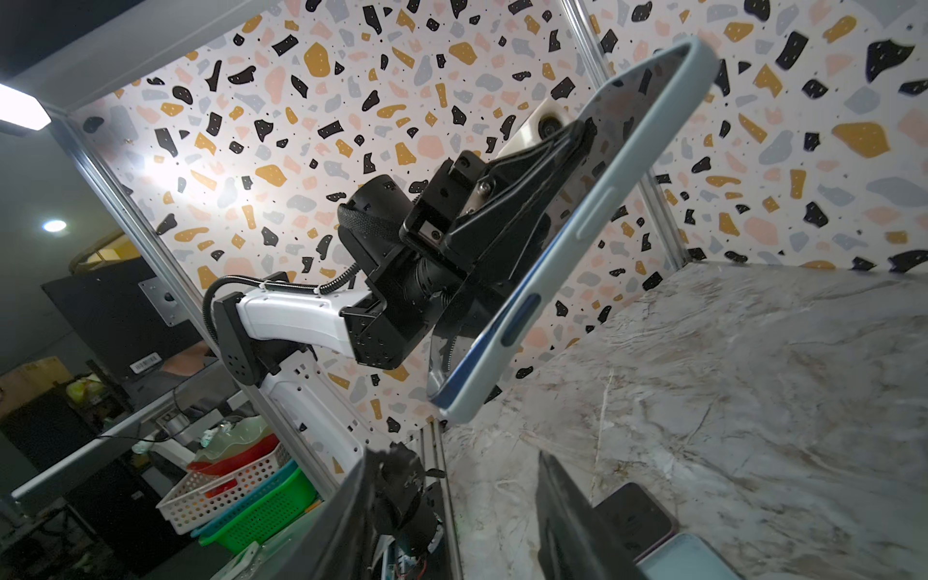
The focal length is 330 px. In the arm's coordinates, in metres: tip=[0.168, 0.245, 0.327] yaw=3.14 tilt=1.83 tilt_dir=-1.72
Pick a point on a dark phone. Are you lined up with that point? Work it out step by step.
Dark phone: at (630, 508)
Spot straight below the gripper: below the picture
Gap right in the picture ≈ 0.063 m
Gap up in the picture ≈ 0.241 m
Picture right, in the arm's axes = (cos(yaw), sin(yaw)) = (cos(3.14), sin(3.14)) = (-1.000, 0.002)
Picture up, in the arm's axes = (-sin(yaw), cos(yaw)) = (-0.002, -1.000)
Move = gap right · picture right + gap up · picture up = 0.063 · (-1.000, 0.002) + 0.241 · (-0.002, -1.000) = (-0.063, -0.241) m
Target = tip + move = (0.168, 0.245) + (-0.063, -0.241) = (0.105, 0.004) m
Length of the move = √((-0.063)² + (-0.241)²) = 0.249 m
Lined up (within 0.02 m)? 0.249 ≥ 0.02, so no
